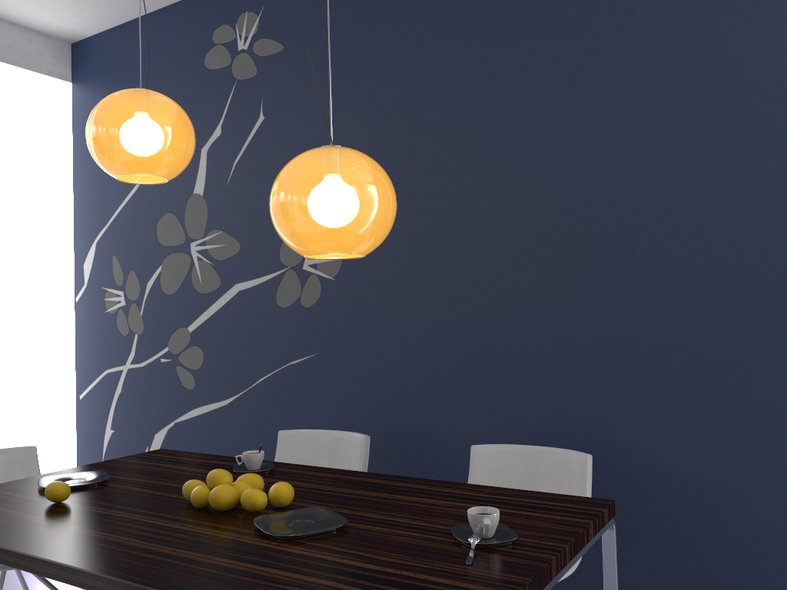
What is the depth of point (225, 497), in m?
2.017
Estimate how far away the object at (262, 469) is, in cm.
259.6
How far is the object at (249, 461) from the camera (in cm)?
259.1
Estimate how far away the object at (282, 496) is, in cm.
207.9
